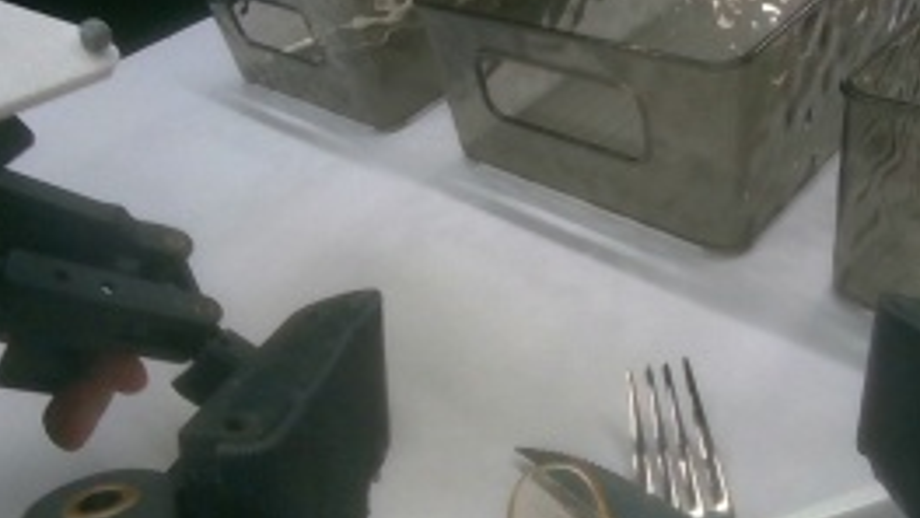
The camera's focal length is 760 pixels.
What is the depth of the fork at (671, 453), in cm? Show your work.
Actual size ~ 2.2 cm
Endpoints: (635, 462), (710, 444)
Apparent size = sqrt((710 - 635)**2 + (462 - 444)**2) = 77 px
Depth = focal length * actual size / apparent size = 760 * 2.2 / 77 = 21.7 cm
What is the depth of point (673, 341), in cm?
25.0
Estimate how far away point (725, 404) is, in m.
0.229
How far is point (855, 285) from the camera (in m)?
0.243
